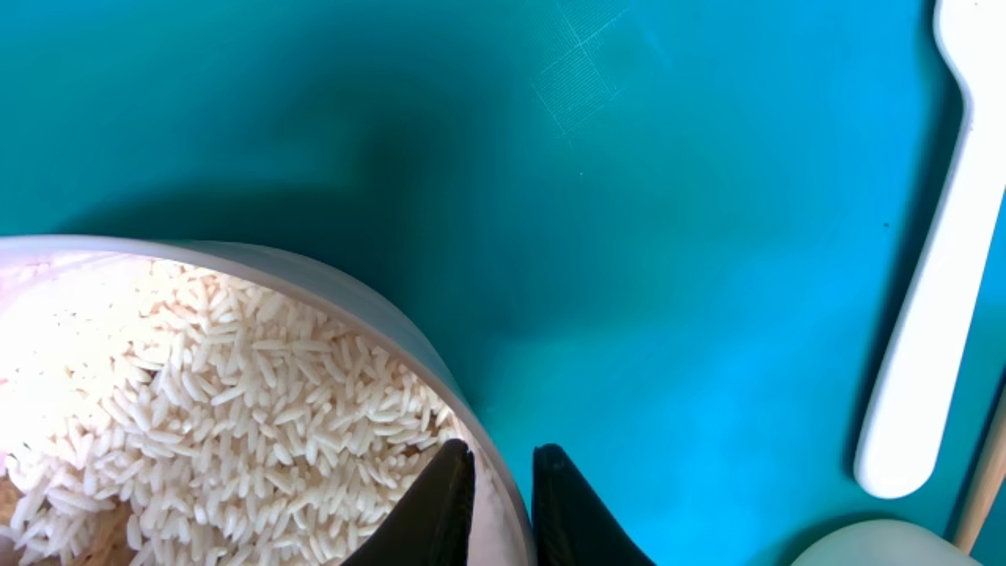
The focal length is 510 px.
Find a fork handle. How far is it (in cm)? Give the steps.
Location: (914, 390)
Edge pixels: (885, 497), (982, 121)
Span in the image = √((982 − 885)² + (497 − 121)²) = 388 px
Physical span ≈ 10.2 cm
Depth = focal length × physical span / span in the image = 510 × 10.2 / 388 = 13.4 cm
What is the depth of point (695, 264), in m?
0.122
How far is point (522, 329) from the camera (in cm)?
12.3
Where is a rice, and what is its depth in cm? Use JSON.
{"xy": [225, 414], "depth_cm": 10.2}
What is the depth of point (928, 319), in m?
0.131
